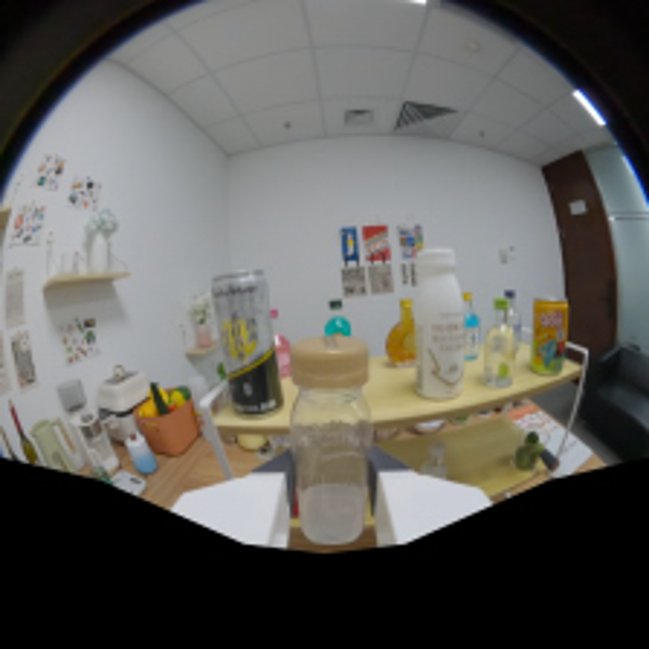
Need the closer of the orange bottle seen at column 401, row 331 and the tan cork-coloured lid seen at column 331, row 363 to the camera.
I'd say the tan cork-coloured lid.
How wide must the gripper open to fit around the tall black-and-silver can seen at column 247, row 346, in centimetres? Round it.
Around 5 centimetres, I'd say.
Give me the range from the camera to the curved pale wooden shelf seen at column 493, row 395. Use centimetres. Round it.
Roughly 21 centimetres.
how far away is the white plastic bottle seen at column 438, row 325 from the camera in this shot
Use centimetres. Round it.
Its depth is about 22 centimetres.
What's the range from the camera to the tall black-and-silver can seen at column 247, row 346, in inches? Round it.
9 inches from the camera.
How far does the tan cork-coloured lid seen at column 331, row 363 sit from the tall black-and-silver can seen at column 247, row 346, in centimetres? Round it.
About 15 centimetres.
